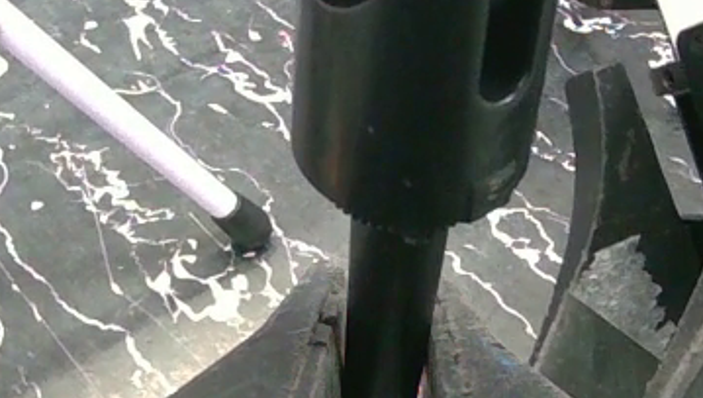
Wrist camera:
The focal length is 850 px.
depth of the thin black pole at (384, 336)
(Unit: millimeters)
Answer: ~110 millimeters.
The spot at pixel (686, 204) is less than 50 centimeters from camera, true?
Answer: Yep.
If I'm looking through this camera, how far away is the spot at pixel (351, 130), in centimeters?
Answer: ~9 centimeters.
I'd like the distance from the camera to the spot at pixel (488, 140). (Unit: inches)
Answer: ~3 inches.
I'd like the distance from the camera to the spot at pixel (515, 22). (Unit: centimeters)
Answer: ~8 centimeters.
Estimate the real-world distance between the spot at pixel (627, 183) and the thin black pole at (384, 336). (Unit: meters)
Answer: ~0.13 meters.
